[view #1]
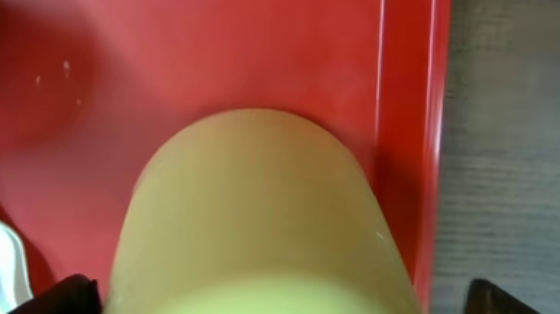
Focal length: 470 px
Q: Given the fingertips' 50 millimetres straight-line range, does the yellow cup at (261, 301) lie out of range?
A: no
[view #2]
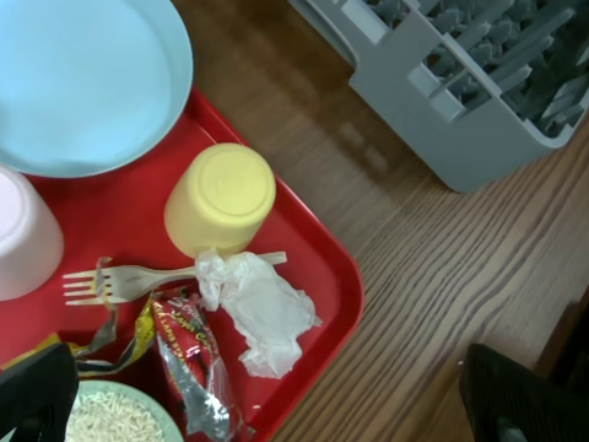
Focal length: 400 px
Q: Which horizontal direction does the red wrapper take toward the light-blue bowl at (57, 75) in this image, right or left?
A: left
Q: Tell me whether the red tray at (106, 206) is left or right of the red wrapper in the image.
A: left
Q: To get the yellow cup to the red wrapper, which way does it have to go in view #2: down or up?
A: down
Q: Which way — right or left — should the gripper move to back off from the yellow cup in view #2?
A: right
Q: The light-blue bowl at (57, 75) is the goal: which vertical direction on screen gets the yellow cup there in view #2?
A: up
